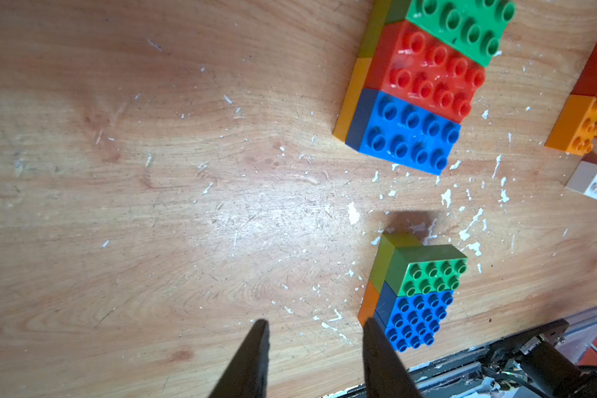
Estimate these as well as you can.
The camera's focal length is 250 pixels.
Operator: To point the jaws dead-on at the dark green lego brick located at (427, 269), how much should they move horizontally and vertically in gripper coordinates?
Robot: Right by 8.9 cm and down by 5.5 cm.
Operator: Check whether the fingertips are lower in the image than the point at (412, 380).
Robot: No.
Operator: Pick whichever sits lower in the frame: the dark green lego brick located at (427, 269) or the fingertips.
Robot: The fingertips.
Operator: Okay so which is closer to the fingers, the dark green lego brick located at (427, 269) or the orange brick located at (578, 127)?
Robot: The dark green lego brick.
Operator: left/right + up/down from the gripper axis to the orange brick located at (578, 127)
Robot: Right by 24.2 cm and up by 3.3 cm.
